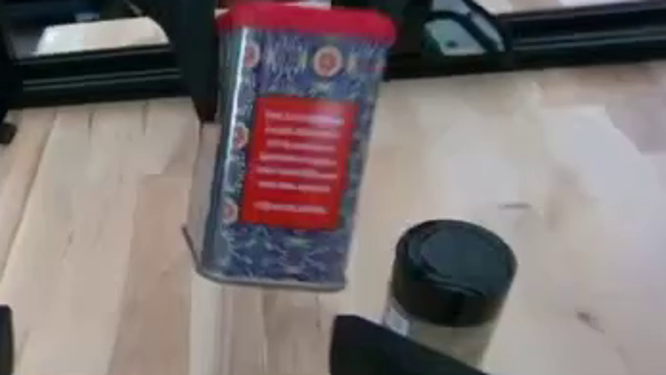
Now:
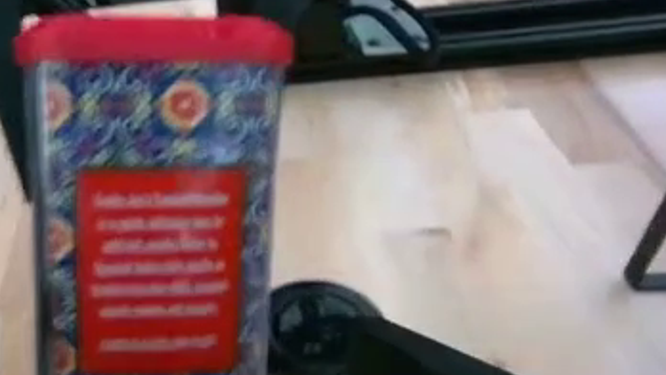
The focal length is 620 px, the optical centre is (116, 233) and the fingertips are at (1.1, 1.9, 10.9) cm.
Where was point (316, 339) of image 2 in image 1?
[453, 258]
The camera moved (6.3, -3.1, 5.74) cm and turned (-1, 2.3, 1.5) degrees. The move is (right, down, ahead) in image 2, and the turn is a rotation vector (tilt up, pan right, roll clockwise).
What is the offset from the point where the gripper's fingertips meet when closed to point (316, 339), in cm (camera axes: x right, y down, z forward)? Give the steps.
Same point in image 1: (453, 258)
Lens distortion: small
Corrected for the turn = (453, 258) rotated by (1, -2.3, -1.5) degrees = (422, 238)
Shift in x = 422 - 316 = 106 px
Pixels from centre = 422 - 116 = 306 px
Depth = (focal length × move right - pixels from centre × move ahead) / shift = (620 × 6.3 - 306 × 5.74) / 106 = (3906 - 1756.44) / 106 = 2149.56 / 106 = 20.3 cm
Right of the camera = (x - centre x) × depth / focal length = (316 - 116) × 20.3 / 620 = 6.5 cm
Down from the camera = (y - centre y) × depth / focal length = (339 - 233) × 20.3 / 620 = 3.5 cm
From the fingertips = (right, down, depth) - fingertips = (6.5, 3.5, 20.3) - (1.1, 1.9, 10.9) = (5.4, 1.6, 9.4) cm
Is that point where the fingertips would close? no
